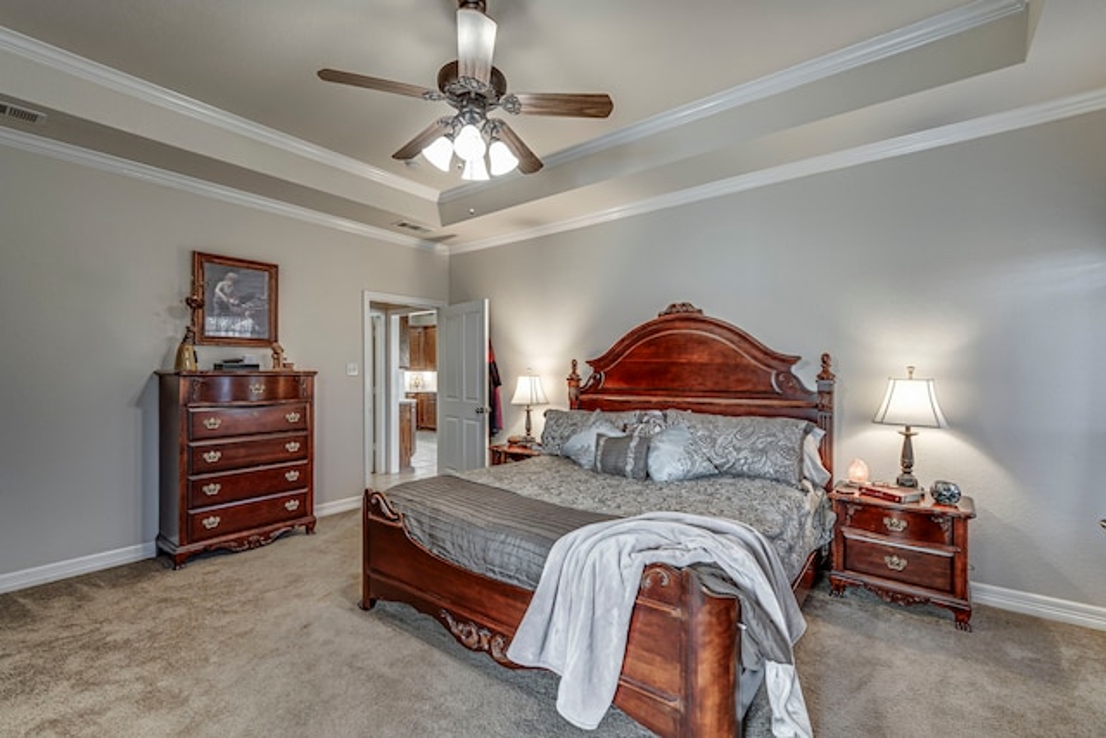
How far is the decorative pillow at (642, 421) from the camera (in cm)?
367.9
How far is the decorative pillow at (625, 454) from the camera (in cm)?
329.5
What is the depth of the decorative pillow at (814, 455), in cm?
326.6
